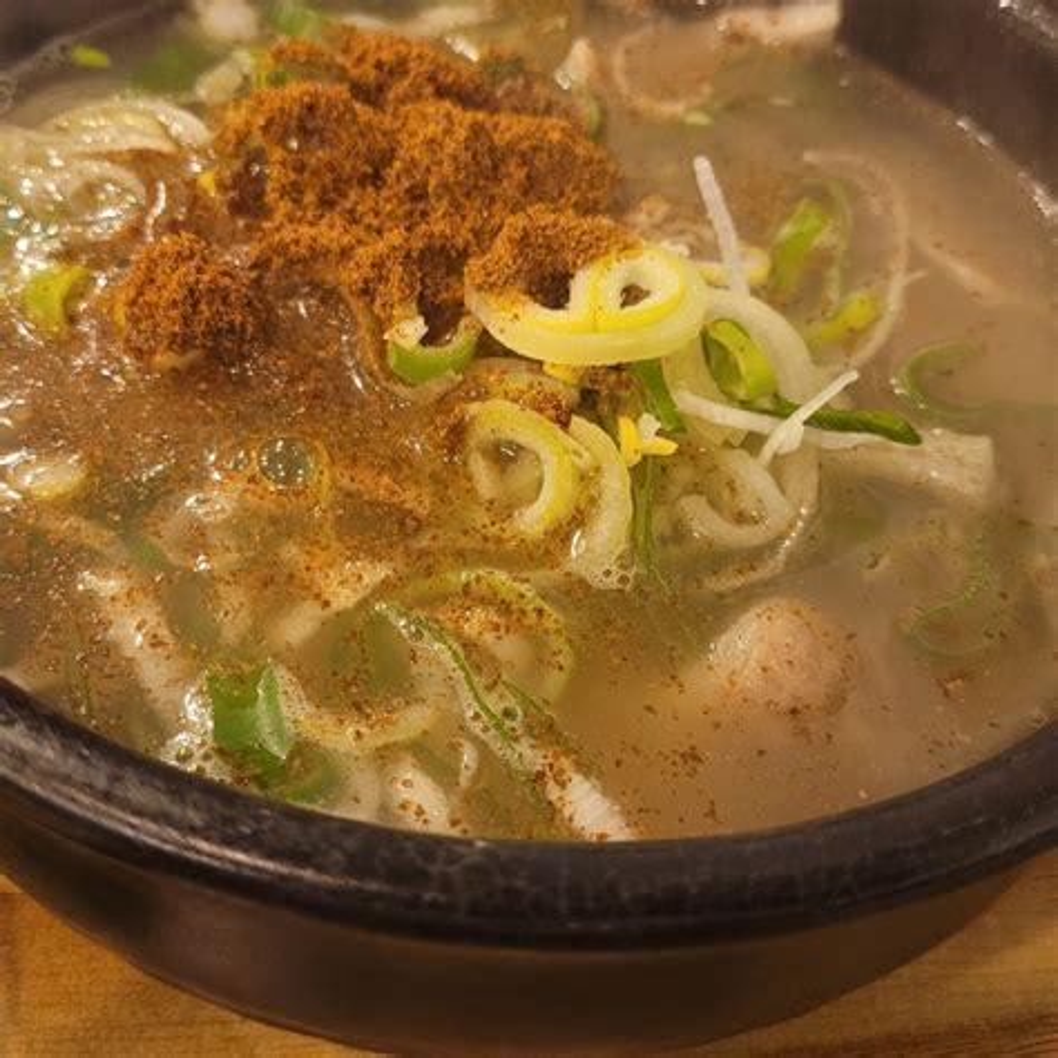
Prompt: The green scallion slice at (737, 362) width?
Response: 0.7 centimetres.

